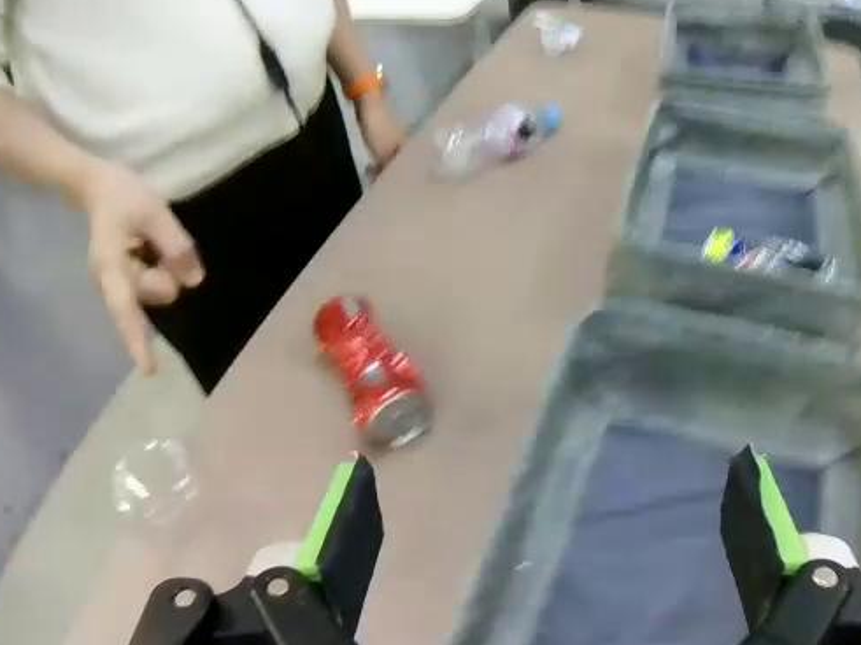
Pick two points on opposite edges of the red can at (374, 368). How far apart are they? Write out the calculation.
Real span ~ 5.1 cm
Endpoints: (344, 382), (406, 354)
Span in pixels = sqrt((406 - 344)**2 + (382 - 354)**2) = 68 px
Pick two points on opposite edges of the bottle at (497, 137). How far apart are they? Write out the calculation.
Real span ~ 5.5 cm
Endpoints: (488, 115), (507, 161)
Span in pixels = sqrt((507 - 488)**2 + (161 - 115)**2) = 50 px
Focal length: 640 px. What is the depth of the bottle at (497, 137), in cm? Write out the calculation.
Distance = focal length * real span / span in pixels = 640 * 5.5 / 50 = 70.4 cm
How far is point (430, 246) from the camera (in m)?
0.606
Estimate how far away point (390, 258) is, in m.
0.598
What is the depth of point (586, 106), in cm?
79.6
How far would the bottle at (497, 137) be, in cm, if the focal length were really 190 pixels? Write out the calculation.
Distance = focal length * real span / span in pixels = 190 * 5.5 / 50 = 20.9 cm
